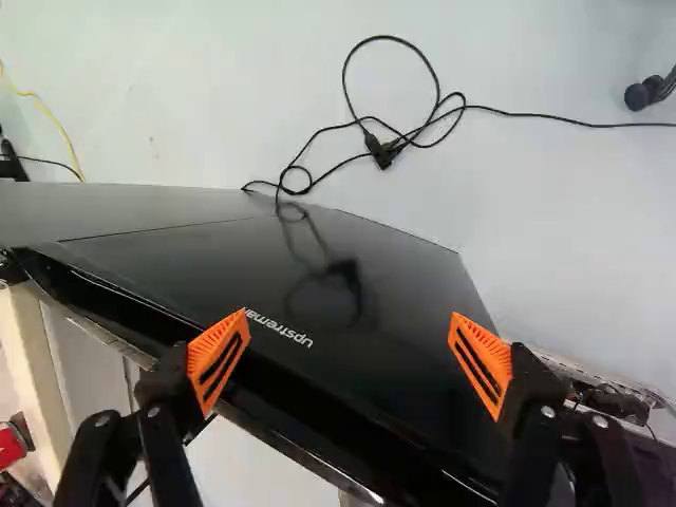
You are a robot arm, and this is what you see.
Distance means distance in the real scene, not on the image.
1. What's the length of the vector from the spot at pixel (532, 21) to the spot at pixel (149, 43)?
approximately 141 cm
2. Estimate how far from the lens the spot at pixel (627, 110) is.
approximately 65 cm
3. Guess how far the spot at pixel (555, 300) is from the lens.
approximately 80 cm
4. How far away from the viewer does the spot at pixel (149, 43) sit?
approximately 102 cm
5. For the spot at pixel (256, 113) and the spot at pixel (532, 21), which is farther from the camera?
the spot at pixel (256, 113)
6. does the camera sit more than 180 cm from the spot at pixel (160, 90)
no
